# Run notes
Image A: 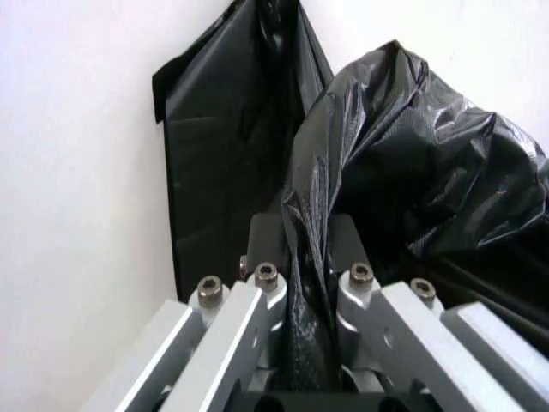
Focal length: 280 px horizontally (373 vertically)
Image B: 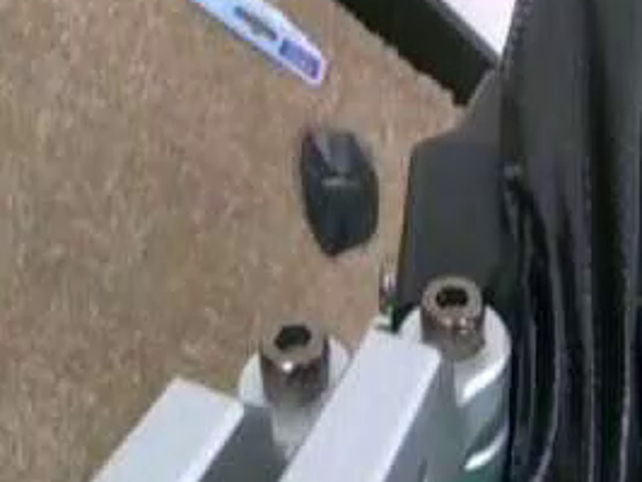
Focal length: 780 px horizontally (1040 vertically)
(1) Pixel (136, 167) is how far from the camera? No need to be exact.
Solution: About 44 cm.
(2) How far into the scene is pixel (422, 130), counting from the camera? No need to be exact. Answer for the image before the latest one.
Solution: Roughly 14 cm from the viewpoint.
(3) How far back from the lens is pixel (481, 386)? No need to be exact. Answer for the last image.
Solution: 9 cm, roughly.
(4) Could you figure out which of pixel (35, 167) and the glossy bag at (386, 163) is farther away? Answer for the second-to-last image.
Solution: Farther: pixel (35, 167)
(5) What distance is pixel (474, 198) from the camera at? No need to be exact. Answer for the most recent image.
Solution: It's roughly 11 cm from the lens.
